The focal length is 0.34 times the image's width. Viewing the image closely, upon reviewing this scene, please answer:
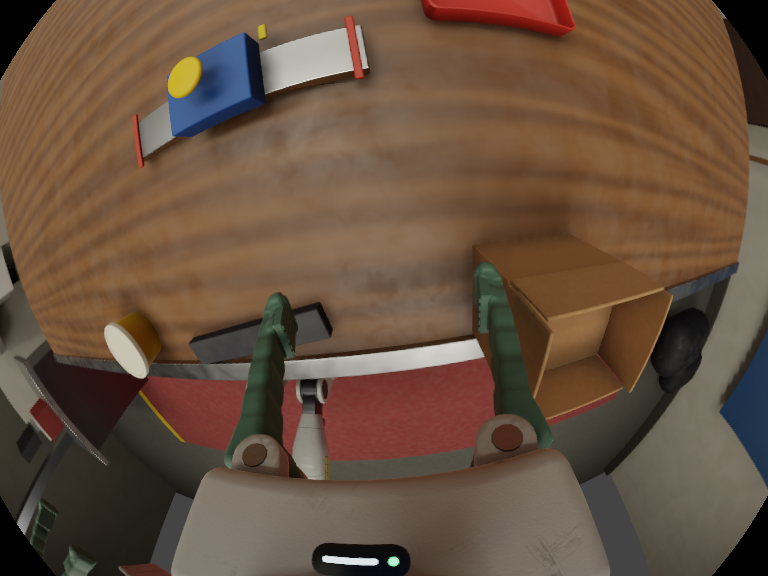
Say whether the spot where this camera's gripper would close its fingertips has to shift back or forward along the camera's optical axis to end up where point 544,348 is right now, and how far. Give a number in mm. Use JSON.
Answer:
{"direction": "back", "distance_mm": 48}

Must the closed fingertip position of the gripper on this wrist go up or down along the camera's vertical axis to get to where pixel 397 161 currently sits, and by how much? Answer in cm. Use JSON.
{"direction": "up", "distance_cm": 12.3}

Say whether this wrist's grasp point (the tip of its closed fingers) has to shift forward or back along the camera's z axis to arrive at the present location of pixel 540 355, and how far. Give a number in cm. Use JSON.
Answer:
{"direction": "back", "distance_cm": 4.3}

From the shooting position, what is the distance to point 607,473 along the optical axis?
9.490 feet

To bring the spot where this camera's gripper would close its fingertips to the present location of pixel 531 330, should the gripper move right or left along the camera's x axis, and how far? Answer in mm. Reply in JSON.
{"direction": "right", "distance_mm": 93}

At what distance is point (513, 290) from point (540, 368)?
0.058m

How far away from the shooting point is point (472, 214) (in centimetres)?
24.4

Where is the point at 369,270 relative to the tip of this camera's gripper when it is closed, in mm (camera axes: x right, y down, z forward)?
(-13, -25, 94)

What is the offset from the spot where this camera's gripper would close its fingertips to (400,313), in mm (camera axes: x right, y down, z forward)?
(20, 22, 117)

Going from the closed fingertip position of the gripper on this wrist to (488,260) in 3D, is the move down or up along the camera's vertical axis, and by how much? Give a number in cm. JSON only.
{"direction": "up", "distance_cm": 3.1}

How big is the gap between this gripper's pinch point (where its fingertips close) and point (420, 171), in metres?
0.130

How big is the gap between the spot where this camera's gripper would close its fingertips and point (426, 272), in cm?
10.8

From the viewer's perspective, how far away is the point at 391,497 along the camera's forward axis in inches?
1.70

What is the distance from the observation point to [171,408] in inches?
70.05

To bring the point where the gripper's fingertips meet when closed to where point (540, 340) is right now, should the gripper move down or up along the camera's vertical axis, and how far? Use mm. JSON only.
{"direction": "down", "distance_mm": 24}

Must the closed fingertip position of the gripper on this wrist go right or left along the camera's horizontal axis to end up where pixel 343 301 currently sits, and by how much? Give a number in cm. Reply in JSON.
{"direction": "left", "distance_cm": 4.3}

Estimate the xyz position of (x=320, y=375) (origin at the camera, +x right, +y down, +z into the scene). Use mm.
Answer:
(-83, 114, 324)

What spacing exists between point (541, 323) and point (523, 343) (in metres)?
0.032

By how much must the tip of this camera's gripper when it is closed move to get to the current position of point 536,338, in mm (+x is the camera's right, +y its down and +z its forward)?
(93, 24, -39)

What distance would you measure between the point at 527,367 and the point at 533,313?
0.040 metres
